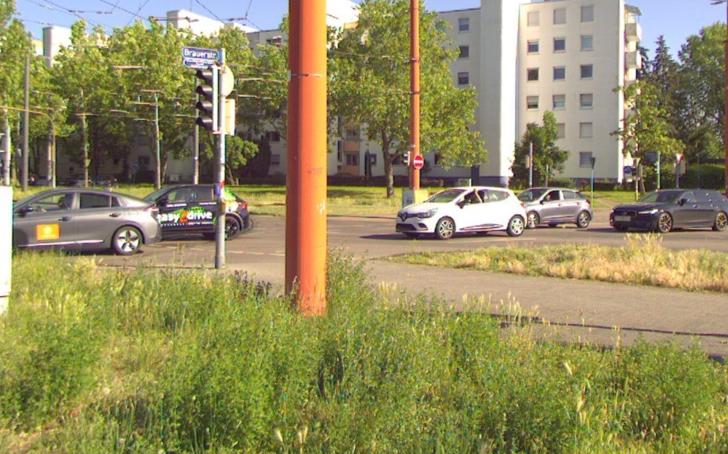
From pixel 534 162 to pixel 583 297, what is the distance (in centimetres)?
5129

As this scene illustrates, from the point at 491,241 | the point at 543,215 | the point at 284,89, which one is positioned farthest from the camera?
the point at 543,215

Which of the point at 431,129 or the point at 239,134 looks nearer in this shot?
the point at 431,129

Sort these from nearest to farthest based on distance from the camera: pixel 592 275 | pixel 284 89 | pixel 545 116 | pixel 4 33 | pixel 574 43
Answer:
pixel 284 89 < pixel 592 275 < pixel 4 33 < pixel 545 116 < pixel 574 43

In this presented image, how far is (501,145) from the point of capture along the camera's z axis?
231 ft

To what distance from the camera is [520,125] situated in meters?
73.4

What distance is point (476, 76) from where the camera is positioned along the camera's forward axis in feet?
247

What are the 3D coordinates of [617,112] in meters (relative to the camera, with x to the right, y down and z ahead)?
(24.98, -10.91, 70.89)

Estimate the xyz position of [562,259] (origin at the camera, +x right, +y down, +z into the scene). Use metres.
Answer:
(3.38, 0.52, 12.41)

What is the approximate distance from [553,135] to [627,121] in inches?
570

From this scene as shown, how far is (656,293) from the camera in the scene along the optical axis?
9.65 metres

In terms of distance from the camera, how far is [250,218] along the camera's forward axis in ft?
68.6

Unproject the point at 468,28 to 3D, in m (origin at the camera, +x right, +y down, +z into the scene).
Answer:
(11.04, -20.32, 75.14)

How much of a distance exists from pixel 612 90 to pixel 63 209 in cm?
6327

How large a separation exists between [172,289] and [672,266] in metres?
7.80

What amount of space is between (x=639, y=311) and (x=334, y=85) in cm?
4581

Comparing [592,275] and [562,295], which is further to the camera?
[592,275]

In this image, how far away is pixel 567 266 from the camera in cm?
1212

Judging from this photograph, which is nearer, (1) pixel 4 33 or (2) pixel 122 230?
(2) pixel 122 230

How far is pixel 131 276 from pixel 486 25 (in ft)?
221

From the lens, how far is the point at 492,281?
10461 millimetres

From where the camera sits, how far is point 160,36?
5338cm

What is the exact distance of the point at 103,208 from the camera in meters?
15.5
